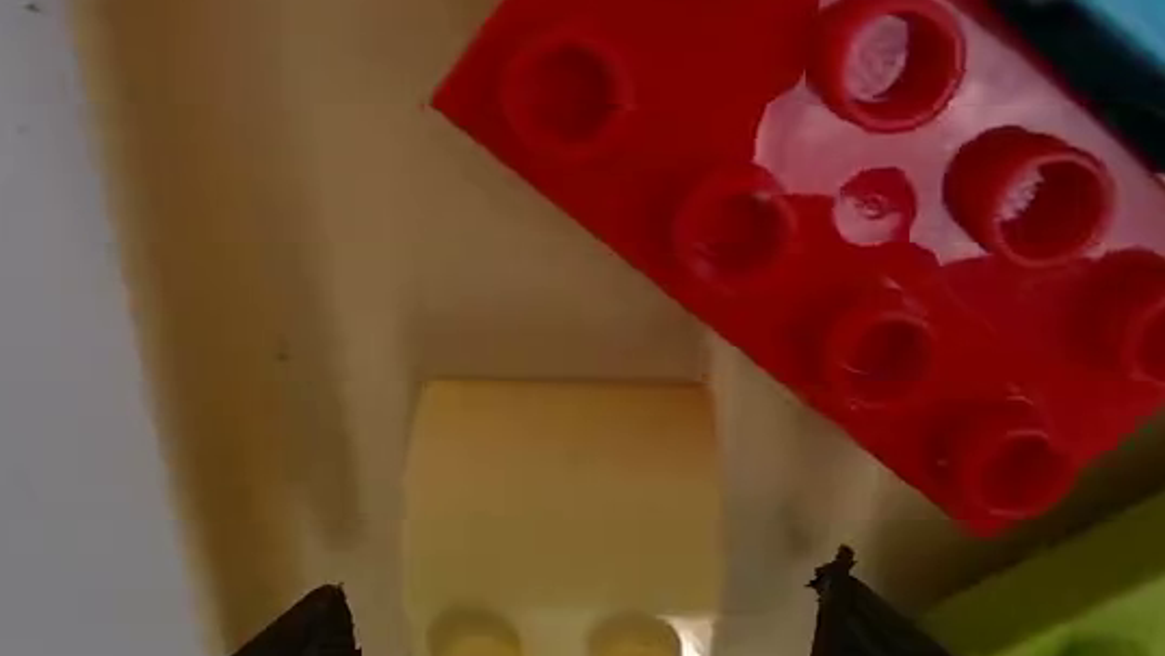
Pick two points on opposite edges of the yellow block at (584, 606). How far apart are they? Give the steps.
True size: about 3.2 cm
Endpoints: (406, 606), (715, 606)
Apparent size = 715 - 406 = 309 px
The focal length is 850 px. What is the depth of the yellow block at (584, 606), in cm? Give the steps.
Distance from the camera = focal length * true size / apparent size = 850 * 3.2 / 309 = 8.8 cm
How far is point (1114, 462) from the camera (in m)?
0.101
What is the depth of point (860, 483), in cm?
10.5
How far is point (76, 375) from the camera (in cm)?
10.6
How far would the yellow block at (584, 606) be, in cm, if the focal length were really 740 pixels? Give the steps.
Distance from the camera = focal length * true size / apparent size = 740 * 3.2 / 309 = 7.7 cm
